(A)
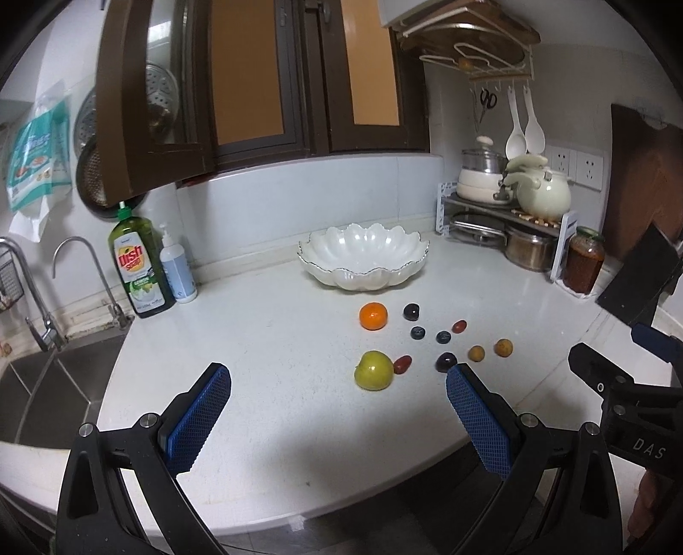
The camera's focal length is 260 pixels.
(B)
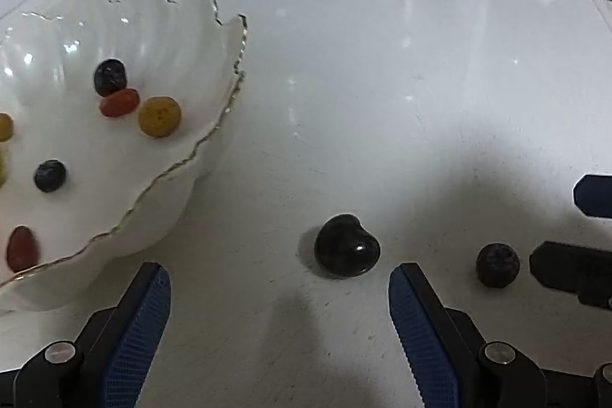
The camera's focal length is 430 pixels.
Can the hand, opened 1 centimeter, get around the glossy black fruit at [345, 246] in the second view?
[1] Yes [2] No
2
